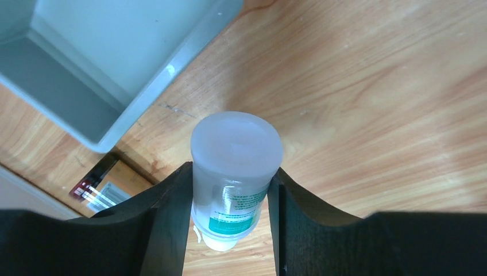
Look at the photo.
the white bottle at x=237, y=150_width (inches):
1.5
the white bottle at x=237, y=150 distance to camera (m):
0.118
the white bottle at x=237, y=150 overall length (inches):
3.0
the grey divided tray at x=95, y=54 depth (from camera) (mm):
159
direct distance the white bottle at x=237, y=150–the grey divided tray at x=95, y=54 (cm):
11.8
